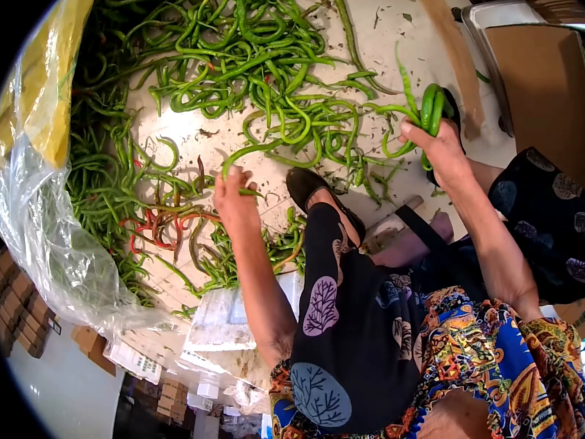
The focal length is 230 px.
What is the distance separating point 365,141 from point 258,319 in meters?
0.410

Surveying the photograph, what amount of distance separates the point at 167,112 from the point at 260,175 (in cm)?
27.7

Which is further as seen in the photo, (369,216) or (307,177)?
(369,216)

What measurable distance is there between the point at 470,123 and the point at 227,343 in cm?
85.3

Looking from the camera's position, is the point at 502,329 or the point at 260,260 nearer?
the point at 502,329

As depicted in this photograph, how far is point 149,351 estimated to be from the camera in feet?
4.681

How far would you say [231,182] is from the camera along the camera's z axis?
0.347 meters

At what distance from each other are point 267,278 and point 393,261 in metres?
0.262

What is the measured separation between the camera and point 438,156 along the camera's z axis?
23.1 cm

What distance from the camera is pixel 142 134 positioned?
1.432 ft

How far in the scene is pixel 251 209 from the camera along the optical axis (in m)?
0.371

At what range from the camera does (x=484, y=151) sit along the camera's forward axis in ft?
1.332

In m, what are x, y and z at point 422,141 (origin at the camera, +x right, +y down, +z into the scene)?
(0.166, -0.103, 0.244)

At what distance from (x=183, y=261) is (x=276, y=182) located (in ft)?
1.398

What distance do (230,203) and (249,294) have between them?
152 millimetres

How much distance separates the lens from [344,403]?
0.113m

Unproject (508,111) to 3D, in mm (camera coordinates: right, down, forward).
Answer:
(467, -248, 273)

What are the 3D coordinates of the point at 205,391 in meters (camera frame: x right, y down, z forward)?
(-1.033, 1.877, 1.796)

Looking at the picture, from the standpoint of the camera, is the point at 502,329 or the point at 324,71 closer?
the point at 502,329

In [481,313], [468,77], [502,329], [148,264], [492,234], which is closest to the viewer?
[502,329]

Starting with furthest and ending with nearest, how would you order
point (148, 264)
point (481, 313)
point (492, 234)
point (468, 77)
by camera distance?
point (148, 264), point (468, 77), point (492, 234), point (481, 313)

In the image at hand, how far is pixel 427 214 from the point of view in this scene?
20.17 inches

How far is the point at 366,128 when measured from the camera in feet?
1.406
